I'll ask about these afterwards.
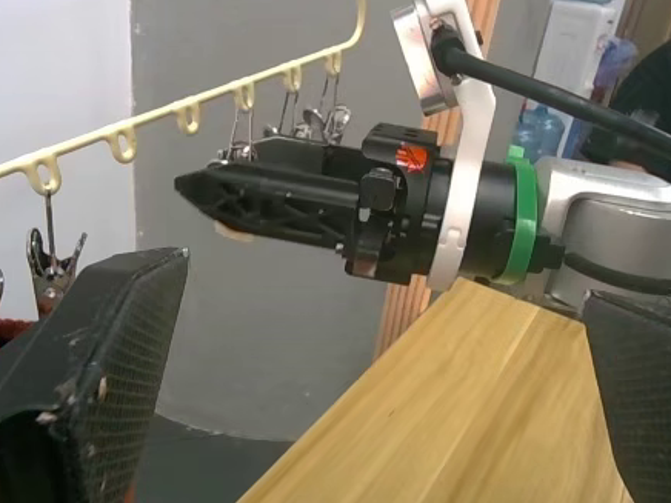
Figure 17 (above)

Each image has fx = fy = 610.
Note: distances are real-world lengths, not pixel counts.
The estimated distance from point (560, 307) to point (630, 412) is 162 mm.
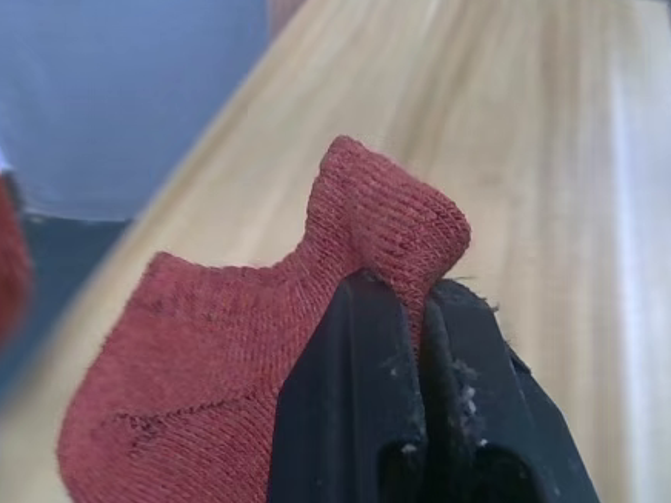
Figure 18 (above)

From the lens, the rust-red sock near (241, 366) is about 109 mm away.
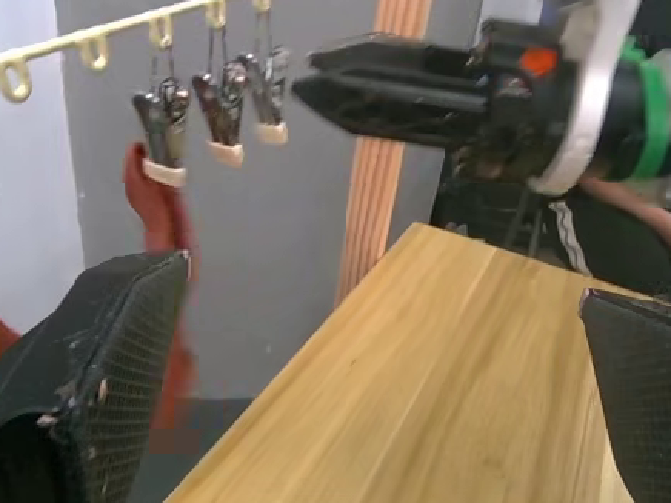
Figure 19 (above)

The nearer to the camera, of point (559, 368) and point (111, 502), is point (111, 502).
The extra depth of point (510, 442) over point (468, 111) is 183 mm.
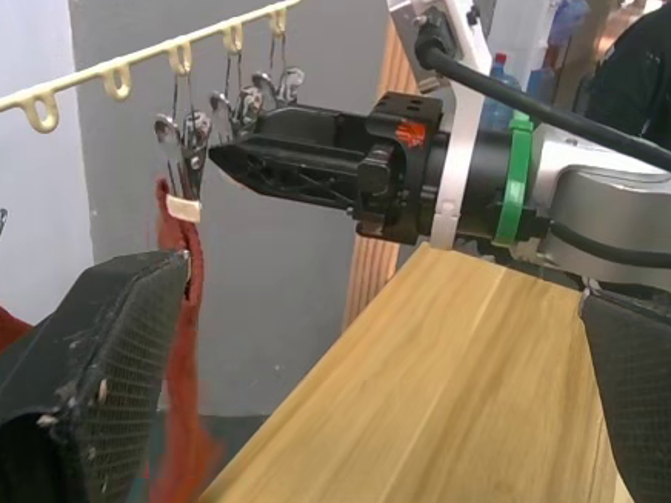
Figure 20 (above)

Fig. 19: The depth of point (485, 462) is 389 mm.
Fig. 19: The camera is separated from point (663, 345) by 82 mm.
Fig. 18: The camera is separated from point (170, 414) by 106 mm.
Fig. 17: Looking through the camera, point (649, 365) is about 84 mm away.
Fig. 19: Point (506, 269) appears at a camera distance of 601 mm.
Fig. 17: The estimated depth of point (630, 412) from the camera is 89 mm.
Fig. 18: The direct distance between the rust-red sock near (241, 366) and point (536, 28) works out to 436 mm.
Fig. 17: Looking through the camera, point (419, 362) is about 526 mm away.
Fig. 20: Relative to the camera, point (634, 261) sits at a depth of 220 mm.
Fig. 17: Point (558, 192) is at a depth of 224 mm.
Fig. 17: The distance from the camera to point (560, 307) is 244 mm.
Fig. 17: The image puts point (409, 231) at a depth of 225 mm.
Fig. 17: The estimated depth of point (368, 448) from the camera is 432 mm.
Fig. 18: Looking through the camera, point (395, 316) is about 75 mm away.
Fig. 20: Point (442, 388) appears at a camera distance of 461 mm.
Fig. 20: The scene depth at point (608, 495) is 389 mm.
